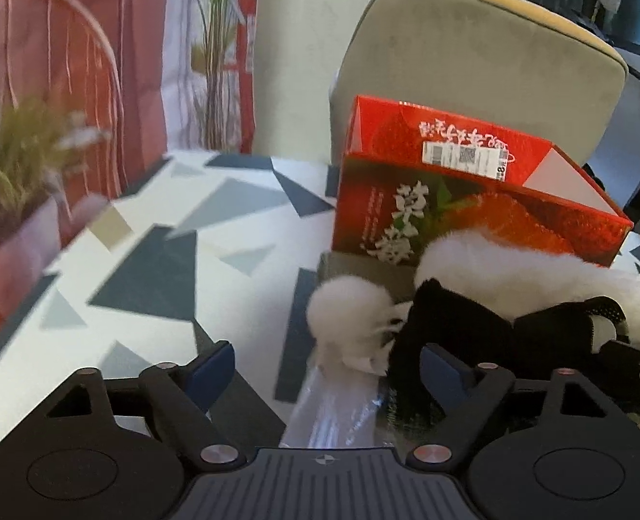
**Please tell me the depth of the surface at 255,197 as seen from the camera.**
46.4cm

**Is the surface at 124,116 nearer the camera than the surface at 565,317, or is it the reverse?**
The surface at 565,317

**Looking at this photo, what's the depth of the surface at 136,515?**
4.0cm

**Depth reading at the surface at 596,329?**
17.9cm

**Estimate depth: the surface at 582,122.**
42.2cm

**How far is the surface at 136,515 from the surface at 596,329?**
24.8cm

**distance from camera to the surface at 36,161?**
28.3cm

